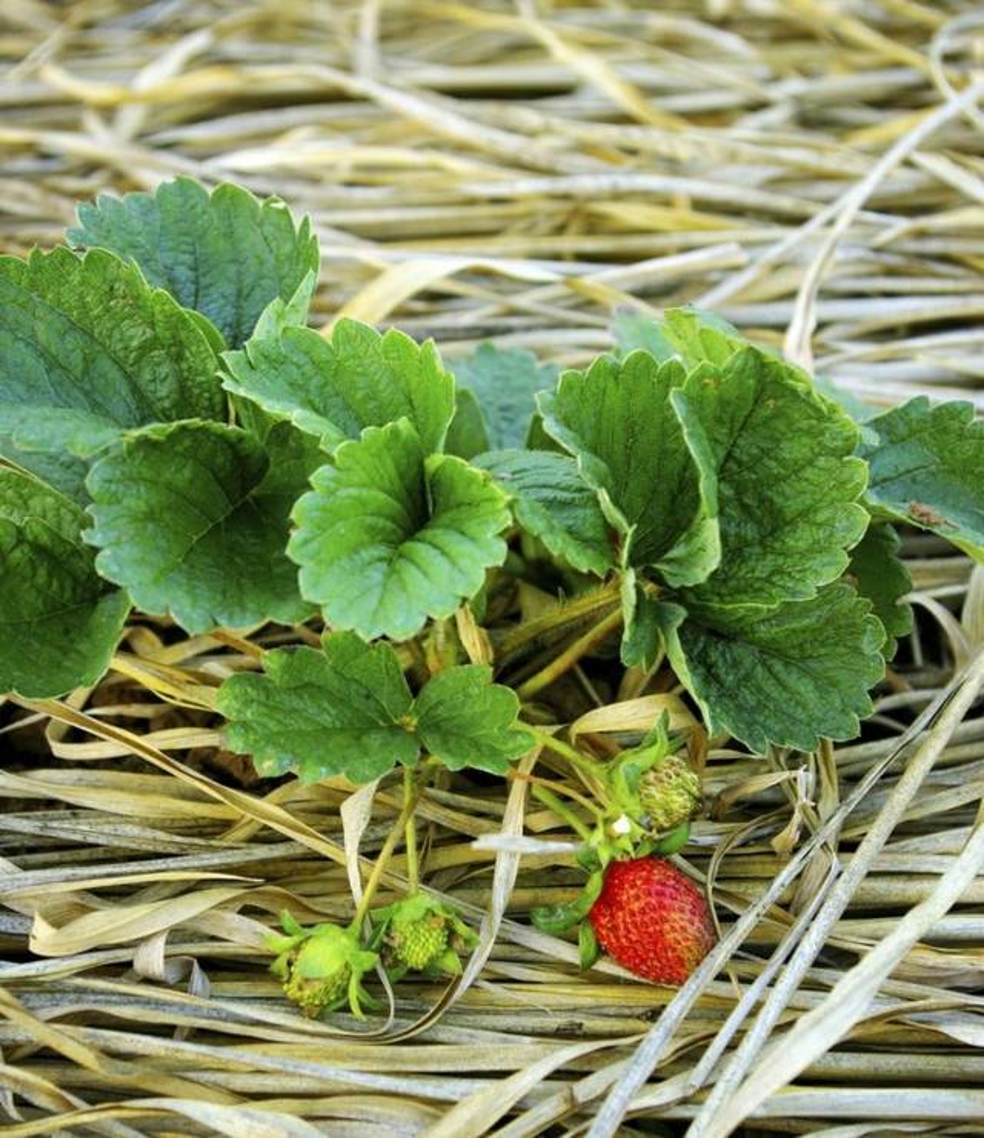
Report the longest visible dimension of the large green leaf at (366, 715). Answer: 7.4 cm.
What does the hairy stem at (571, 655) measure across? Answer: 0.4 cm.
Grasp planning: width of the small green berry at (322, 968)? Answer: 2.0 cm.
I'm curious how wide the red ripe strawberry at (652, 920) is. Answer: 2.5 cm.
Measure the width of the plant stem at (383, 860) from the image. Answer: 0.3 cm.
